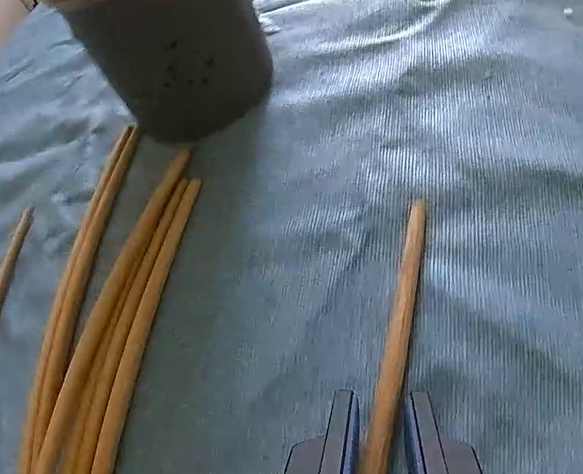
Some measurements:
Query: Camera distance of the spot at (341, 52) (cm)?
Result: roughly 21.3 cm
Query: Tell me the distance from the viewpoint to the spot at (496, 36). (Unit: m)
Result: roughly 0.191 m
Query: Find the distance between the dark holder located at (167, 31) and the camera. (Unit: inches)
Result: roughly 6.3 in
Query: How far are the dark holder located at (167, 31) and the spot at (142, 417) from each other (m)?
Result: roughly 0.144 m
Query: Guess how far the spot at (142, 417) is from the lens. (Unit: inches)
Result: roughly 5.8 in
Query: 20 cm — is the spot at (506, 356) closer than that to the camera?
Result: yep
